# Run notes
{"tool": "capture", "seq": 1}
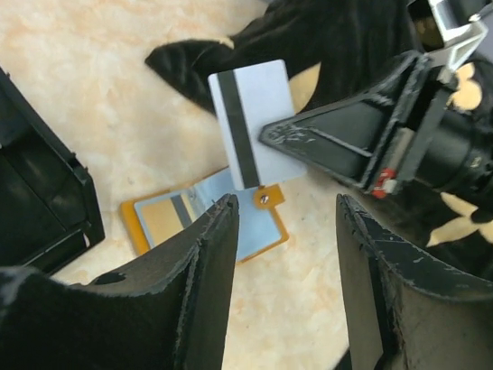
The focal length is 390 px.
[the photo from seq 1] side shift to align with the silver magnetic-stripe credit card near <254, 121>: 0.023 metres to the left
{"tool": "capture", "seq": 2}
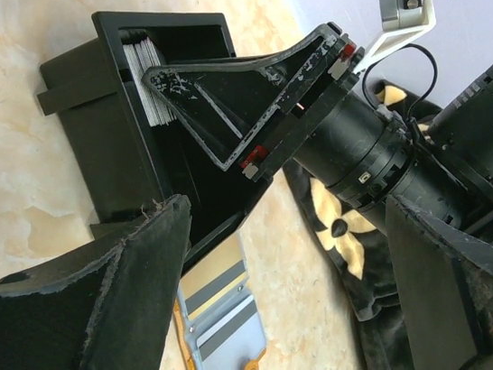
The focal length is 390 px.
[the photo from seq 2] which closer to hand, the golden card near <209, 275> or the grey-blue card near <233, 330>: The golden card
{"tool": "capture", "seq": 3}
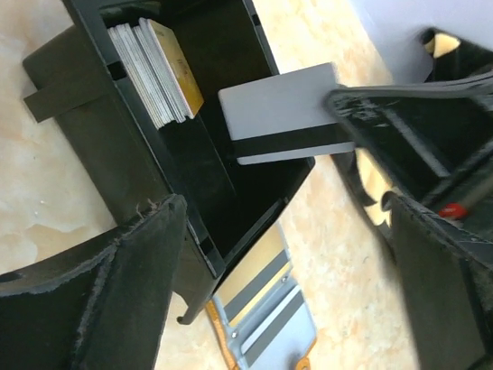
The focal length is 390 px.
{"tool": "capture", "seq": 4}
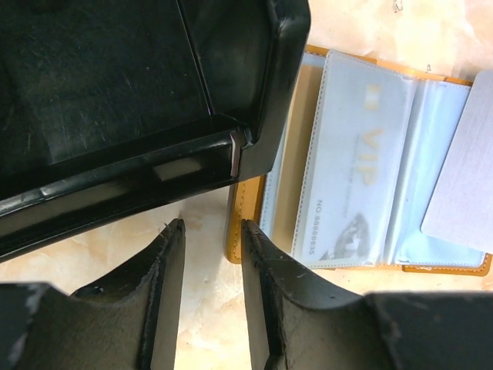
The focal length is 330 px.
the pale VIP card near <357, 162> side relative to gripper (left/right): Right
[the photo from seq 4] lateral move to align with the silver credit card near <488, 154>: 0.136 metres to the right
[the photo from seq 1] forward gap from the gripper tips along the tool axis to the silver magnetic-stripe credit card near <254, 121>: 0.115 metres
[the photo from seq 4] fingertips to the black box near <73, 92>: 0.082 metres
